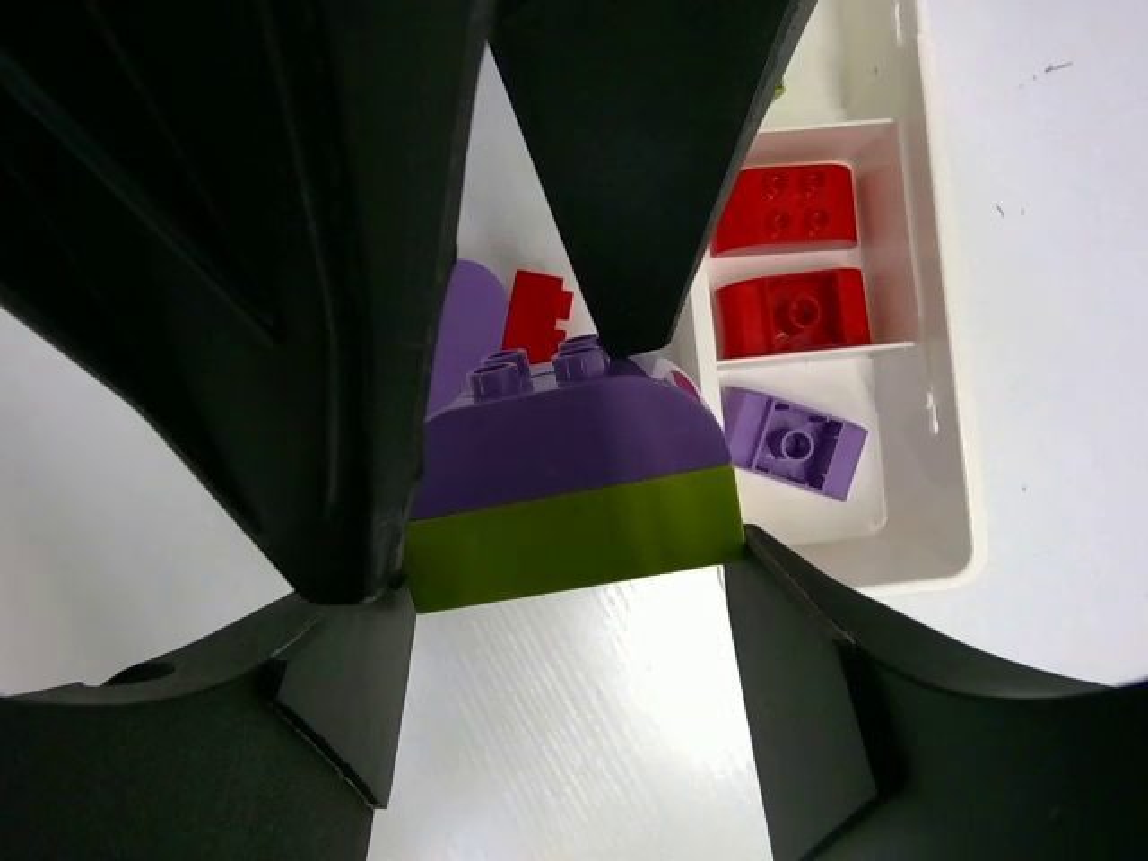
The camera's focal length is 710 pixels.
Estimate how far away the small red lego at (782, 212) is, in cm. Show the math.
Real span ≈ 3.3 cm
Endpoints: (780, 168), (785, 252)
Span in the image = √((785 - 780)² + (252 - 168)²) = 84 px
Depth = focal length · real span / span in the image = 710 · 3.3 / 84 = 27.9 cm
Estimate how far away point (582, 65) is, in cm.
11.4
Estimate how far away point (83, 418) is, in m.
0.292
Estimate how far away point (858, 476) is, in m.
0.306
